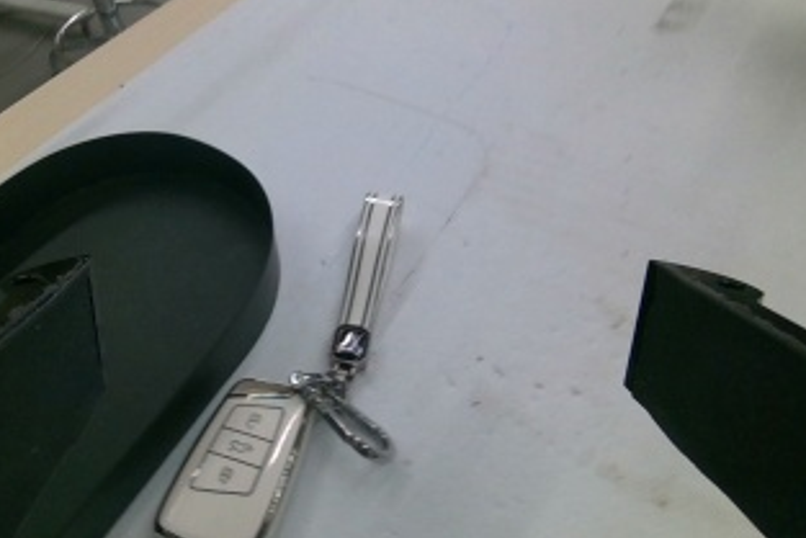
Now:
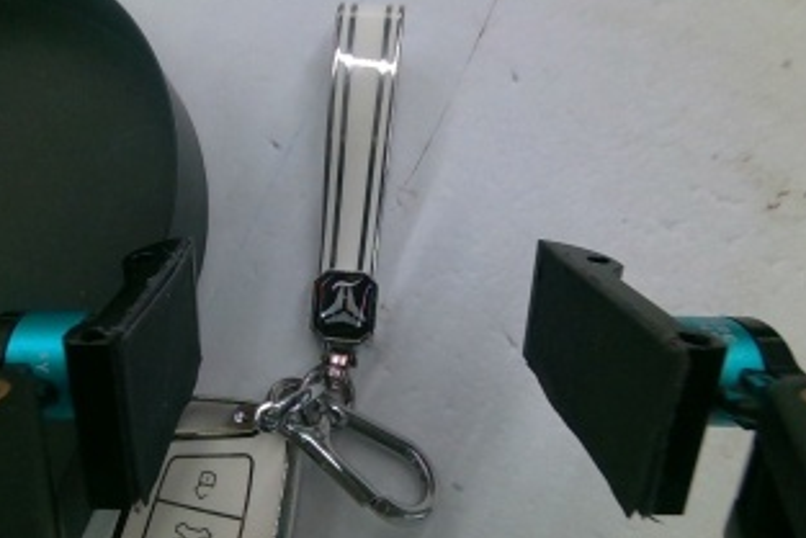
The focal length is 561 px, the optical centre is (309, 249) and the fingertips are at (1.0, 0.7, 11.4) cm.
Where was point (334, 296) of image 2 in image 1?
[345, 337]
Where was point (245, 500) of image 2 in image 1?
[276, 432]
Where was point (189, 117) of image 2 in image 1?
[276, 242]
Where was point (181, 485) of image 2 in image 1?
[239, 420]
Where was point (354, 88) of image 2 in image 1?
[368, 238]
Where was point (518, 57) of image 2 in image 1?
[469, 234]
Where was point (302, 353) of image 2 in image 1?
[323, 368]
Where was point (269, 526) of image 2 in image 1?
[288, 446]
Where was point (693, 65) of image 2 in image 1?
[570, 248]
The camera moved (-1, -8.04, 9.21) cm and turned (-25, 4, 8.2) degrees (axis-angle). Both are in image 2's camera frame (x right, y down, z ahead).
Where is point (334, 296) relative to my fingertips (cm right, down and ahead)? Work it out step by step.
Same point in image 1: (345, 337)
Lens distortion: small
Corrected for the turn = (345, 337) rotated by (25, -4, -8.2) degrees = (300, 85)
Parallax in y = 85 - 296 = -211 px
Pixels from centre = 85 - 249 = -164 px
Depth = (focal length · move down - pixels from centre · move ahead) / parallax = (561 · (-8.04) - (-164) · 9.21) / (-211) = (-4510.44 - (-1510.44)) / (-211) = -3000 / (-211) = 14.2 cm
Right of the camera = (x - centre x) · depth / focal length = (334 - 309) · 14.2 / 561 = 0.6 cm
Down from the camera = (y - centre y) · depth / focal length = (296 - 249) · 14.2 / 561 = 1.2 cm
Offset = (right, down, depth) - fingertips = (0.6, 1.2, 14.2) - (1.0, 0.7, 11.4) = (-0.4, 0.5, 2.8) cm
Between the fingers? no
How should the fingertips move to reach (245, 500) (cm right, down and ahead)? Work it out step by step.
Same point in image 1: (276, 432)
Lens distortion: small
Corrected for the turn = (276, 432) rotated by (25, -4, -8.2) degrees = (247, 187)
Parallax in y = 187 - 500 = -313 px
Pixels from centre = 187 - 249 = -62 px
Depth = (focal length · move down - pixels from centre · move ahead) / parallax = (561 · (-8.04) - (-62) · 9.21) / (-313) = (-4510.44 - (-571.02)) / (-313) = -3939.42 / (-313) = 12.6 cm
Right of the camera = (x - centre x) · depth / focal length = (245 - 309) · 12.6 / 561 = -1.4 cm
Down from the camera = (y - centre y) · depth / focal length = (500 - 249) · 12.6 / 561 = 5.6 cm
Offset = (right, down, depth) - fingertips = (-1.4, 5.6, 12.6) - (1.0, 0.7, 11.4) = (-2.4, 4.9, 1.2) cm
Between the fingers? no
